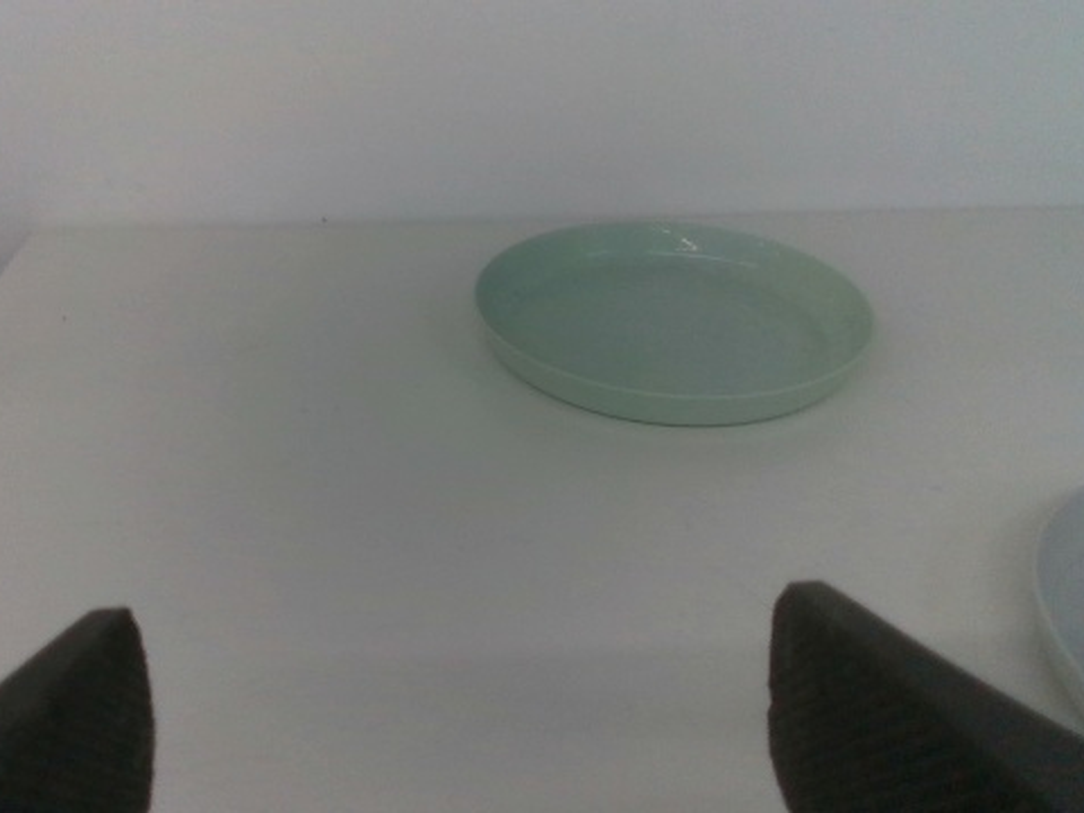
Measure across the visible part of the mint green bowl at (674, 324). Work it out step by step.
Real span ≈ 18.0 cm
Edges: (486, 324), (872, 324)
Apparent span = 872 − 486 = 386 px
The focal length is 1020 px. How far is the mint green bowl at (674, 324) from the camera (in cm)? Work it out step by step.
Distance from the camera = focal length × real span ÷ apparent span = 1020 × 18.0 ÷ 386 = 47.6 cm
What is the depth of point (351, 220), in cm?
62.9
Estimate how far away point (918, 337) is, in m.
0.500
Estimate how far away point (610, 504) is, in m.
0.389
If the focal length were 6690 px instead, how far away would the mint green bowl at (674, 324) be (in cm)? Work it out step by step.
Distance from the camera = focal length × real span ÷ apparent span = 6690 × 18.0 ÷ 386 = 312.0 cm
